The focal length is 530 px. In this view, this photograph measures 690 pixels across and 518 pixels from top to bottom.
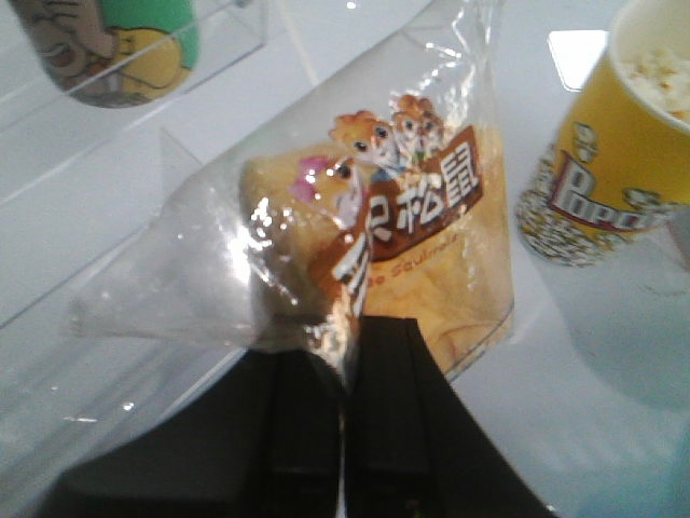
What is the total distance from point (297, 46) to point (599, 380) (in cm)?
39.0

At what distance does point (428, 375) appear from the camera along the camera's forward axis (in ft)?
0.31

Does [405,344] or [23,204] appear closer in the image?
[405,344]

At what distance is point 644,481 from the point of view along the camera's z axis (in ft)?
1.13

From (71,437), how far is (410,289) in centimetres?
29.8

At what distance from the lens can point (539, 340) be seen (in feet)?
1.28

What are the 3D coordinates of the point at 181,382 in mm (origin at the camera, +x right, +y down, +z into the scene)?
(-111, 99, 358)

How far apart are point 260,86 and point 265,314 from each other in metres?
0.41

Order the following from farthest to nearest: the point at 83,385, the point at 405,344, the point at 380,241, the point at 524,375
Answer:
the point at 524,375 > the point at 83,385 > the point at 380,241 > the point at 405,344

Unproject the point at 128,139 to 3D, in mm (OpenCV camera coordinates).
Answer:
(-184, -81, 451)

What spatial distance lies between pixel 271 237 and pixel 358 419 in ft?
0.14

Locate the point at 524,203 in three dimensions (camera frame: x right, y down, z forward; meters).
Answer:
(0.133, -0.024, 0.395)

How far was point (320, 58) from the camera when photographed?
511mm

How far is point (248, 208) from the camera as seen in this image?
0.370 feet

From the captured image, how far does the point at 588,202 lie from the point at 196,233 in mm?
252

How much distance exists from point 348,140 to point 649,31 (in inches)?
10.20

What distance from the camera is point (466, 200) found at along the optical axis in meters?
0.14

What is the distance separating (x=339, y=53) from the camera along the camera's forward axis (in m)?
0.52

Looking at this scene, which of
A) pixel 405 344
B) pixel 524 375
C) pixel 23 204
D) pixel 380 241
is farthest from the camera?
pixel 23 204

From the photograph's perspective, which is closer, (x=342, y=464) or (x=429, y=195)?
(x=342, y=464)

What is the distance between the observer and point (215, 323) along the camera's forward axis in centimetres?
12.7

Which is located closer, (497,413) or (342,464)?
(342,464)

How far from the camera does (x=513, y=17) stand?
21.65 inches
